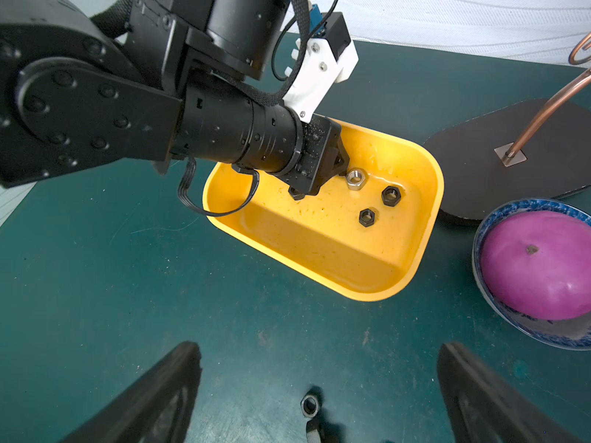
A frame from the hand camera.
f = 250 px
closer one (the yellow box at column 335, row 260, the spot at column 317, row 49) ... the spot at column 317, row 49
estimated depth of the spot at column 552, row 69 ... 33 cm
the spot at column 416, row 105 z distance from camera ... 36 cm
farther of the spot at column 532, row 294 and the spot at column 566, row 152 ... the spot at column 566, row 152
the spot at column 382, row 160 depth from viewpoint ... 30 cm
